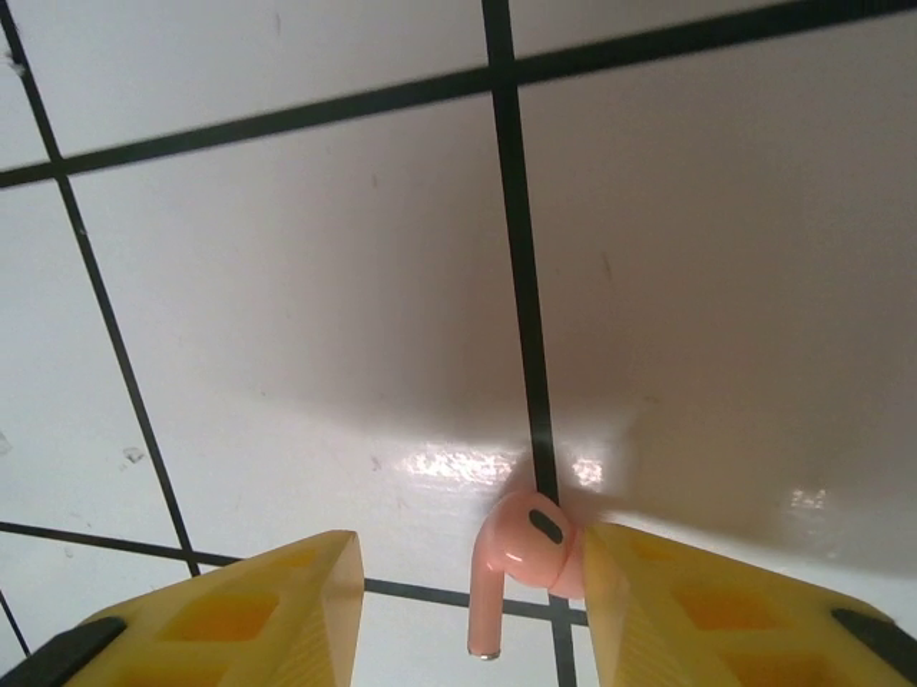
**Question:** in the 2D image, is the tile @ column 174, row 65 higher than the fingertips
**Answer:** Yes.

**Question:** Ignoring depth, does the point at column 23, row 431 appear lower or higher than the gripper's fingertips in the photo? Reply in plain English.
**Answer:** In the photo, the point at column 23, row 431 appears higher than the gripper's fingertips.

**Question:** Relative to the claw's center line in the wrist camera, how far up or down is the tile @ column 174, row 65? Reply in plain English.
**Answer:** A correction of 2.9 in up.

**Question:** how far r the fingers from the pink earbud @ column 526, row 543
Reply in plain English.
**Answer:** Approximately 0.5 in.

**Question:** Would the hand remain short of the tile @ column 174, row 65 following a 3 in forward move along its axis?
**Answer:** No

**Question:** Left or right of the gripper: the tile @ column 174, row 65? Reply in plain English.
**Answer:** Looks like left.

